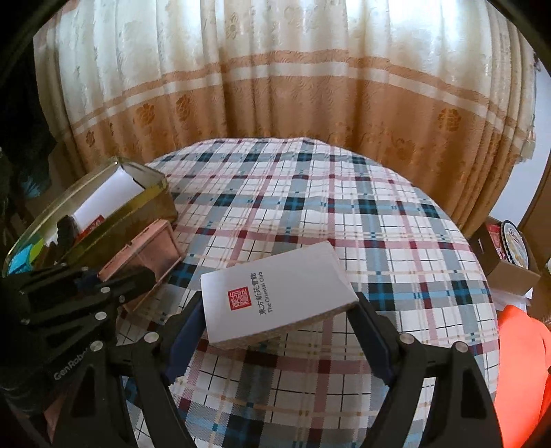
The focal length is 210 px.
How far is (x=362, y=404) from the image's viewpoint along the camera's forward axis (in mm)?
90

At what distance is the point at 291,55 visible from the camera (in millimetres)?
343

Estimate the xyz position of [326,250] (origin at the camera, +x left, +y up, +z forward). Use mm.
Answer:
(-27, -7, 114)

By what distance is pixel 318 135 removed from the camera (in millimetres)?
471

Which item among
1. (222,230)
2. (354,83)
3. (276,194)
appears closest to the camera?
(222,230)

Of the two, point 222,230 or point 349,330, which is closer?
point 349,330

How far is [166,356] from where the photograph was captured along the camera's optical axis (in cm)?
6.2

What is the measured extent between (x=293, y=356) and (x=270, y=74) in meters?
0.533

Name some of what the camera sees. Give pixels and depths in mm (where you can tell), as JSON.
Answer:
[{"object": "red seal", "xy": [240, 298], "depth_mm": 101}, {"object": "round table", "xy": [344, 206], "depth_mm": 219}, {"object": "tin", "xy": [138, 203], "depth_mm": 166}, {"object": "cardboard box", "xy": [506, 254]}]

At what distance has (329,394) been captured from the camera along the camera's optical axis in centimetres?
9.9

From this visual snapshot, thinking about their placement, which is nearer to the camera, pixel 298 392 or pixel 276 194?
pixel 298 392

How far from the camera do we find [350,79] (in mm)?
357

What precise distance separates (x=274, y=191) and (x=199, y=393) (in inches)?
8.56

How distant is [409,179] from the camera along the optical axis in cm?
54.8

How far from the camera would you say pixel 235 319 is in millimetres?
95

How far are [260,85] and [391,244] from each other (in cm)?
47.0

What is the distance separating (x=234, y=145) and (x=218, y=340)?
32.9 cm

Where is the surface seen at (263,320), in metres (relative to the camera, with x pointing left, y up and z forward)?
(0.007, -0.039, 0.093)
